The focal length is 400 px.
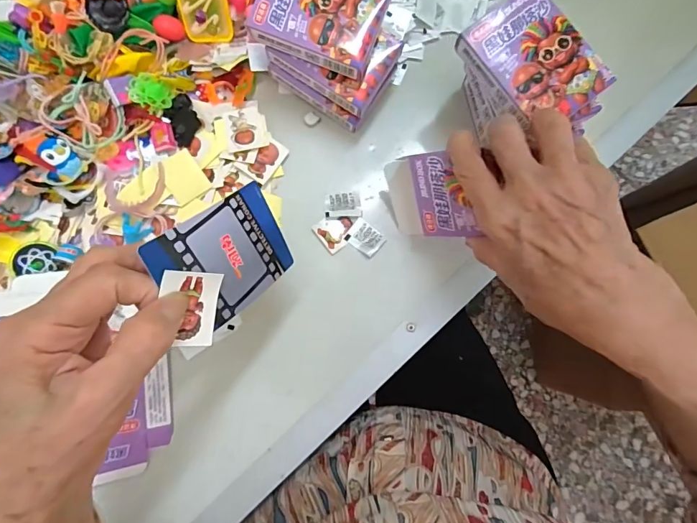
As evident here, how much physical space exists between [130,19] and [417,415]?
0.46 metres

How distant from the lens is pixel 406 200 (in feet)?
1.07

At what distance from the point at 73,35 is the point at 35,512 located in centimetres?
35.0

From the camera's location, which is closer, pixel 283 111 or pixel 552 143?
pixel 552 143

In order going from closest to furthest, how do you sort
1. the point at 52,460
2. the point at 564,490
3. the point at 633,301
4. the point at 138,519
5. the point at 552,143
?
1. the point at 52,460
2. the point at 633,301
3. the point at 552,143
4. the point at 138,519
5. the point at 564,490

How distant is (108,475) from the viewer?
0.31 m

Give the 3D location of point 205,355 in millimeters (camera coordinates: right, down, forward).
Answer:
(-117, 77, 335)

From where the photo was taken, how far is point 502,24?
0.887 ft

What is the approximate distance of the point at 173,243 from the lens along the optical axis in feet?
0.67

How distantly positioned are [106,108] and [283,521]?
373mm

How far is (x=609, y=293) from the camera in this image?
19.8 centimetres

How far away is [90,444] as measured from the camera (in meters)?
0.17

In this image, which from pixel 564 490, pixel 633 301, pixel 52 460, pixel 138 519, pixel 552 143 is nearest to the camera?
pixel 52 460

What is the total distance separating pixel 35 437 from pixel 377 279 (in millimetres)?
240

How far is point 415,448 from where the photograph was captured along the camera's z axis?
14.24 inches

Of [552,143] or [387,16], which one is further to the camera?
[387,16]

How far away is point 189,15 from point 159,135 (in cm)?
11.0

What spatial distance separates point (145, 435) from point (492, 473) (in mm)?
289

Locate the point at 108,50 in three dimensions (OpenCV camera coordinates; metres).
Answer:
(-0.203, -0.179, 0.333)

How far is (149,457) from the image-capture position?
1.065 ft

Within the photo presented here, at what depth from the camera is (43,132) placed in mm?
324

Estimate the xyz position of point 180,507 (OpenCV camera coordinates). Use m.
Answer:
(-0.129, 0.188, 0.319)

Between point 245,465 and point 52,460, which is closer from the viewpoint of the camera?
point 52,460
